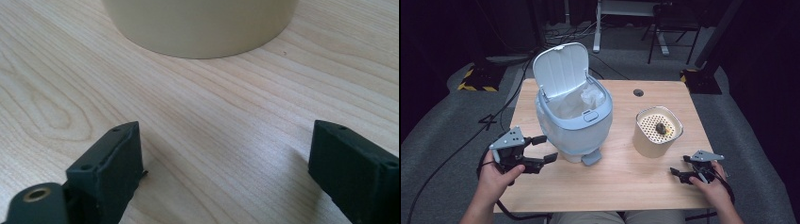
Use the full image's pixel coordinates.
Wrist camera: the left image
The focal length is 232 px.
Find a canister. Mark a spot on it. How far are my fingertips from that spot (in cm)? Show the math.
Where the fingertips would meet: pixel (224, 130), depth ≈ 11.2 cm
Canister: pixel (200, 17), depth ≈ 11.0 cm
Forward = object depth − fingertip depth = 11.0 − 11.2 = -0.2 cm
Right of the fingertips ≈ -1.2 cm
Down from the fingertips ≈ -5.4 cm
Straight-line distance = √(forward² + right² + down²) = √((-0.2)² + (-1.2)² + (-5.4)²) = 5.5 cm
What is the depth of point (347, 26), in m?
0.150
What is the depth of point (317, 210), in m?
0.095
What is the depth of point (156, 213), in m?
0.095
